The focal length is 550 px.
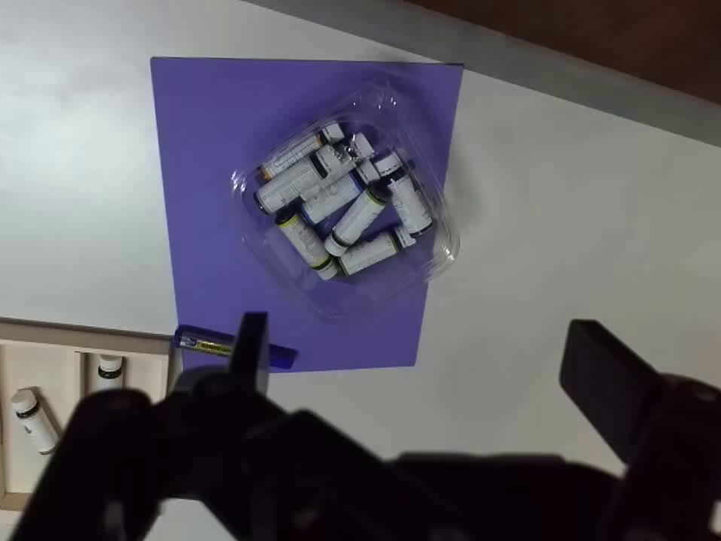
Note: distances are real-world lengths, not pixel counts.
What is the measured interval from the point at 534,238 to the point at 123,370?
45.4cm

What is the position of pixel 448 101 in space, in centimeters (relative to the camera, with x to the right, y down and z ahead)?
(7.7, -14.8, 49.3)

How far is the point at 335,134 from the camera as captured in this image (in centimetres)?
46.4

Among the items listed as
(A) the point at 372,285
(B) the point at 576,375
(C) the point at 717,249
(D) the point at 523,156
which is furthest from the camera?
(C) the point at 717,249

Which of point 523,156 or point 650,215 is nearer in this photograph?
point 523,156

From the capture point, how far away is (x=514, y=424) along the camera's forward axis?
28.49 inches

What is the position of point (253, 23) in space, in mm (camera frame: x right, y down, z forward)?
(-85, -195, 432)

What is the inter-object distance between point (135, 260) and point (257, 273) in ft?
0.385

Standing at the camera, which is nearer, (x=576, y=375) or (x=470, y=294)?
(x=576, y=375)

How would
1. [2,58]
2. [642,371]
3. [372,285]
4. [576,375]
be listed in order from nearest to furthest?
[642,371]
[576,375]
[2,58]
[372,285]

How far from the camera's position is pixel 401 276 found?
0.572 m

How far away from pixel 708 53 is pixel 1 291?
1685 mm

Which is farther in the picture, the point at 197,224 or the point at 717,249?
the point at 717,249

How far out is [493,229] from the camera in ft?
1.873

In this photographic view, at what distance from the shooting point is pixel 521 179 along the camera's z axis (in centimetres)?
54.9

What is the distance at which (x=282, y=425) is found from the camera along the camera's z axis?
9.4cm

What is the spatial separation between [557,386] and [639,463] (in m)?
0.651

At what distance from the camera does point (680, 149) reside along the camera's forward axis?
0.565 meters

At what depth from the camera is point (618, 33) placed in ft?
4.698

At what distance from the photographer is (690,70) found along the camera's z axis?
4.963 feet

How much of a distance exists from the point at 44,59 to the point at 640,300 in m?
0.644

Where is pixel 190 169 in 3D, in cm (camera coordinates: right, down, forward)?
(-15.1, -9.0, 48.0)

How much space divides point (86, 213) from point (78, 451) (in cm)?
44.9
